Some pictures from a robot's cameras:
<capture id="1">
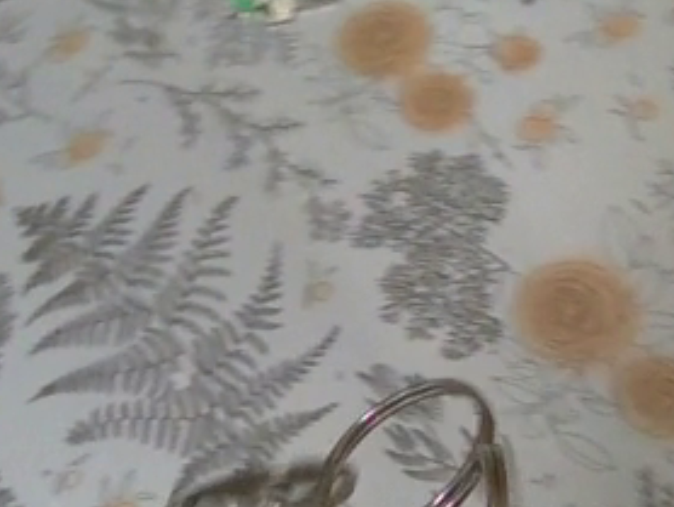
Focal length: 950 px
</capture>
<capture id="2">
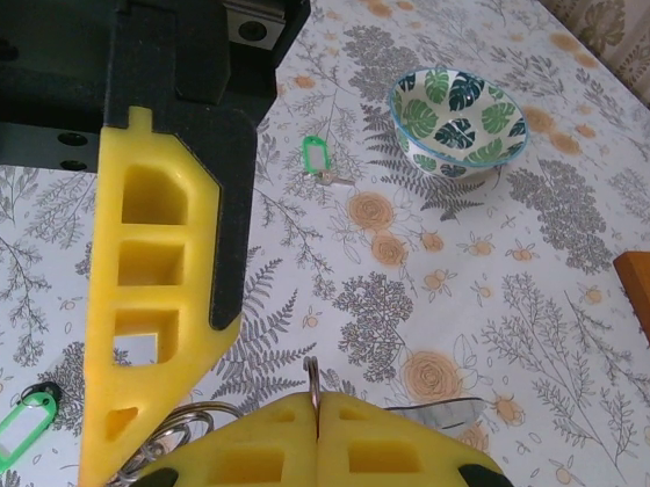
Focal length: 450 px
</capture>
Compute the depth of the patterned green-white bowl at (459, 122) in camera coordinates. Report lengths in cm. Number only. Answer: 44.4
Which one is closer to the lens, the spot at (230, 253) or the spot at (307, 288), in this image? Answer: spot at (230, 253)
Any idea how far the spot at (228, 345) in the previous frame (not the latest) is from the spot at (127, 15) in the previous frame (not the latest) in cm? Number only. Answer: 17.2
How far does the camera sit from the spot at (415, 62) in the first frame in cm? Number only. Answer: 38.9
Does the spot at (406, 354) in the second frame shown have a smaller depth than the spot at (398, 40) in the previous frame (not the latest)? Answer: Yes
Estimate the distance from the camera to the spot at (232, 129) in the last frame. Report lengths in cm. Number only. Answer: 8.1
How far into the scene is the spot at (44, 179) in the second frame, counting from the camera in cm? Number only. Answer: 36.1
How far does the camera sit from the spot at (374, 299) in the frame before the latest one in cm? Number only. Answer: 34.4
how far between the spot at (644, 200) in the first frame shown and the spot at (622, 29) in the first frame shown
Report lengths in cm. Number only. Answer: 8.0
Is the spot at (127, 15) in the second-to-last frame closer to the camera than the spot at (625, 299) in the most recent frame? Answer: No
